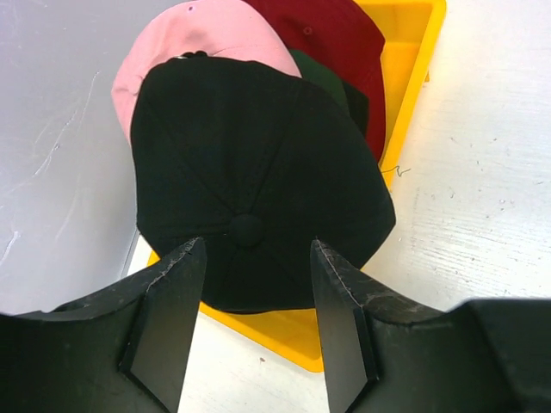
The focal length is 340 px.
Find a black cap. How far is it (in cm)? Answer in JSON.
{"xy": [253, 163], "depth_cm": 16.8}
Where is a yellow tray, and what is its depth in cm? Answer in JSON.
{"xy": [410, 23], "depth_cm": 34.9}
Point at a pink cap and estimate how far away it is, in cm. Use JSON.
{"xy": [228, 29], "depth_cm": 24.1}
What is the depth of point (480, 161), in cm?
32.8
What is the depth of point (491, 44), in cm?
34.4
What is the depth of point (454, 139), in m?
0.343
